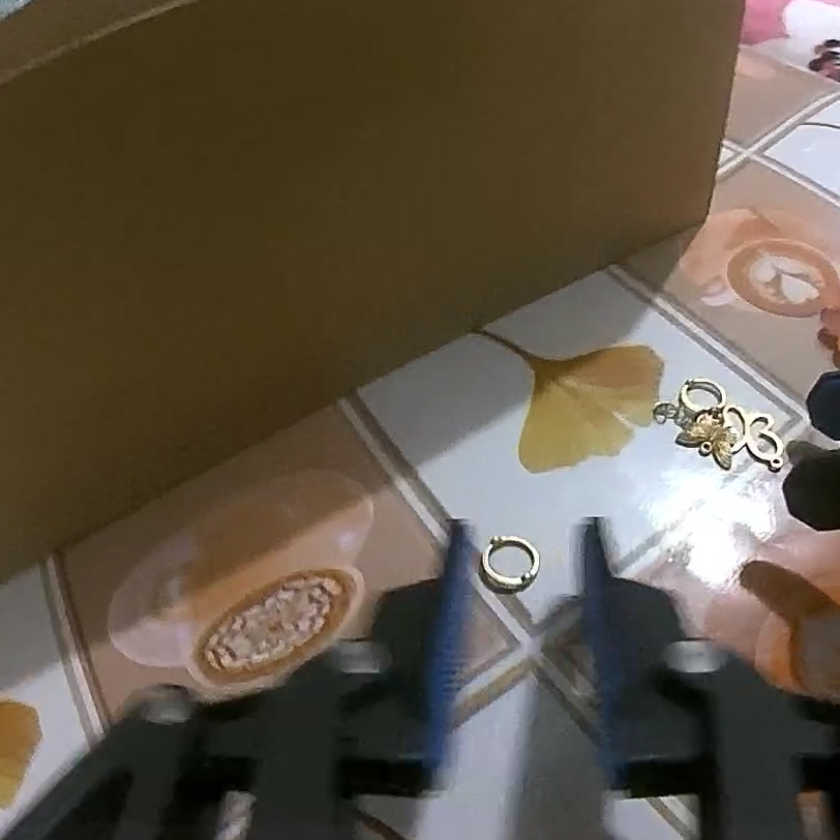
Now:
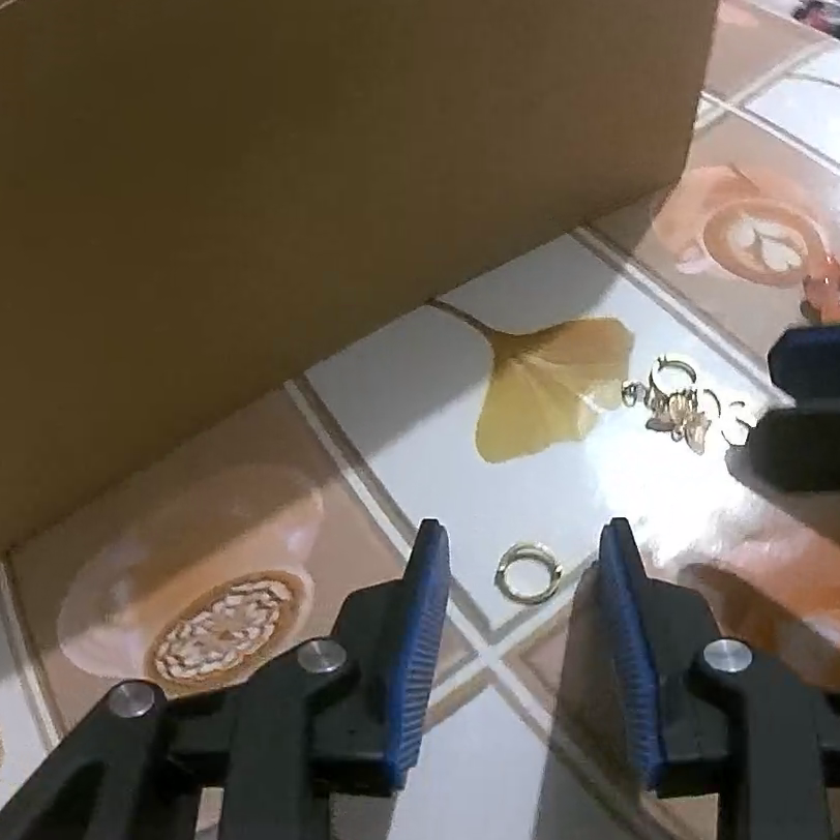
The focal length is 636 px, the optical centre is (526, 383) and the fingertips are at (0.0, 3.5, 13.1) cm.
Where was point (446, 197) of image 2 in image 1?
[491, 233]
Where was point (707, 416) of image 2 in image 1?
[733, 432]
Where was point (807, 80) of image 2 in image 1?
[822, 126]
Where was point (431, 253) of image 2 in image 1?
[474, 287]
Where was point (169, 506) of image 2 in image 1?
[223, 508]
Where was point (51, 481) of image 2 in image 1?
[109, 481]
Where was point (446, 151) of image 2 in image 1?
[492, 191]
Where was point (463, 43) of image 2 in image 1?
[507, 95]
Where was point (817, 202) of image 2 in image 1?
[833, 240]
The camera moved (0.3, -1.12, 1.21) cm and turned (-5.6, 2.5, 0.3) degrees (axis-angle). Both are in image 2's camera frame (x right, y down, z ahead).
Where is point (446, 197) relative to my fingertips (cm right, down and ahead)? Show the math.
Match in image 1: (491, 233)
Lens distortion: too large to triangulate
Depth ≈ 14.6 cm
Right of the camera = (x - centre x) * depth / focal length = (446 - 526) * 14.6 / 636 = -1.8 cm
Down from the camera = (y - centre y) * depth / focal length = (197 - 383) * 14.6 / 636 = -4.3 cm
Offset = (right, down, depth) - fingertips = (-1.8, -4.3, 14.6) - (0.0, 3.5, 13.1) = (-1.8, -7.8, 1.5) cm
Between the fingers? no
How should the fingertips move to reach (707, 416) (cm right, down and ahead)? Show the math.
Match in image 1: (733, 432)
Lens distortion: small
Corrected for the turn = (733, 432) rotated by (5.6, -2.5, -0.3) degrees = (702, 369)
Disparity in y = 369 - 416 = -47 px
Pixels from centre = 369 - 383 = -14 px
Depth = (focal length * move down - pixels from centre * move ahead) / disparity = (636 * (-1.12) - (-14) * 1.21) / (-47) = (-712.32 - (-16.94)) / (-47) = -695.38 / (-47) = 14.8 cm
Right of the camera = (x - centre x) * depth / focal length = (707 - 526) * 14.8 / 636 = 4.2 cm
Down from the camera = (y - centre y) * depth / focal length = (416 - 383) * 14.8 / 636 = 0.8 cm
Offset = (right, down, depth) - fingertips = (4.2, 0.8, 14.8) - (0.0, 3.5, 13.1) = (4.2, -2.7, 1.7) cm
Between the fingers? no
